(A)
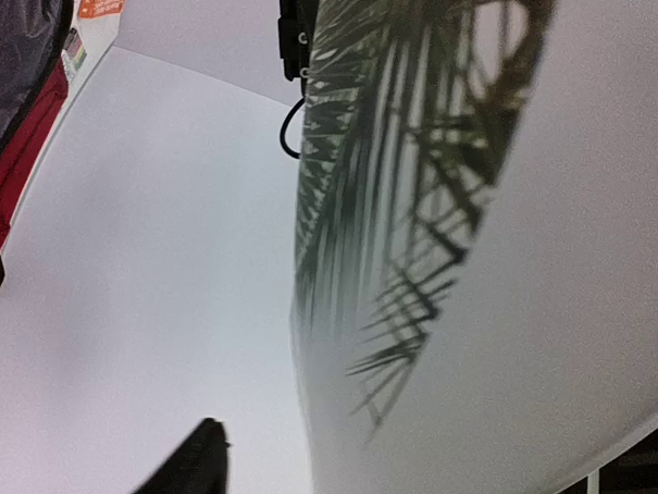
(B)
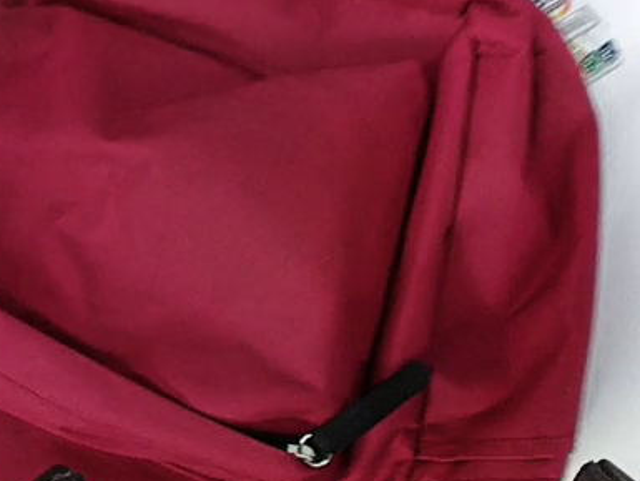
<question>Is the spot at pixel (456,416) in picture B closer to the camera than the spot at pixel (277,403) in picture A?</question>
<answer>yes</answer>
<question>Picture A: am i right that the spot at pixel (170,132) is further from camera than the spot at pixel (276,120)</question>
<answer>no</answer>
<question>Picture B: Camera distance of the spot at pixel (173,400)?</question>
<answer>approx. 20.4 cm</answer>
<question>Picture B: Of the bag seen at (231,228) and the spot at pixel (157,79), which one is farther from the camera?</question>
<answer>the spot at pixel (157,79)</answer>
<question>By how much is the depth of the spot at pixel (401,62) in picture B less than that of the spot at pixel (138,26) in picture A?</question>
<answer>46.0 cm</answer>
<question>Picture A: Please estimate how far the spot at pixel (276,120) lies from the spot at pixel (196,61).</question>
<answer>approx. 25.5 cm</answer>
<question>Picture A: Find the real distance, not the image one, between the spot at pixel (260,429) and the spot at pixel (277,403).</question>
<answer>approx. 6.0 cm</answer>
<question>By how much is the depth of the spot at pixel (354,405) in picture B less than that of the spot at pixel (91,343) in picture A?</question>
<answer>32.9 cm</answer>
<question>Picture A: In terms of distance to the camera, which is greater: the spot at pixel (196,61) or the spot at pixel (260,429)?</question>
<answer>the spot at pixel (196,61)</answer>
